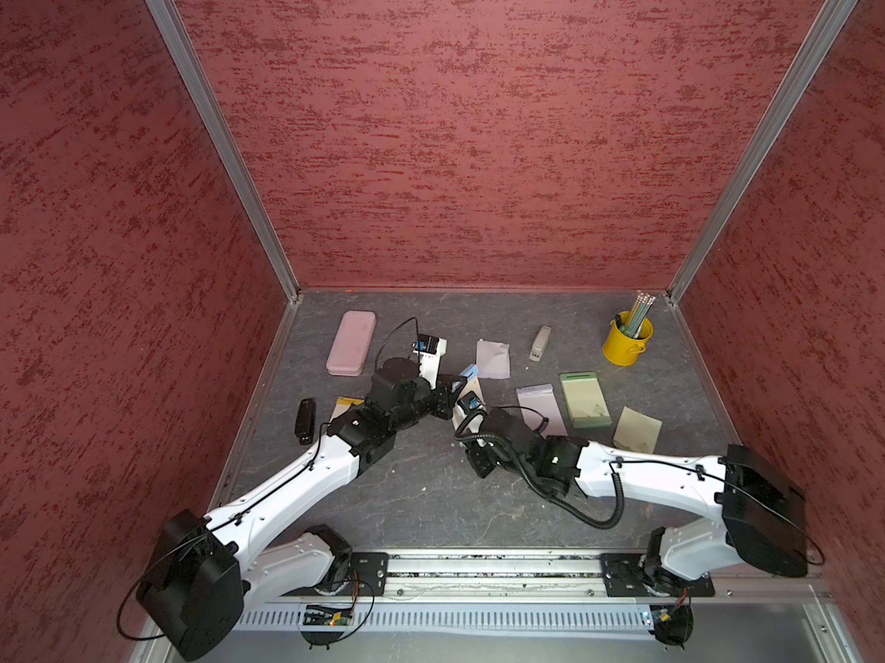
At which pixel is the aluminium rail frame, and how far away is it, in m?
(444, 606), 0.736 m
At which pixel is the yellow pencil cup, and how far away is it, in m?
(620, 349), 1.018 m
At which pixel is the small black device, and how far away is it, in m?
(307, 410), 0.941 m
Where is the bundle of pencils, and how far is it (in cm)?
(642, 303), 97.9 cm
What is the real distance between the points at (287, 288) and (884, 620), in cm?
148.9
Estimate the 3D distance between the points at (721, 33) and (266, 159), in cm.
98.1
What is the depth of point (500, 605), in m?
0.732
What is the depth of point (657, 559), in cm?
64.9
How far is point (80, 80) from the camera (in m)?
0.581
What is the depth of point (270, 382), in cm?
104.6
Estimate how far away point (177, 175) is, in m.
0.775
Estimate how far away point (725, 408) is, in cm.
104.4
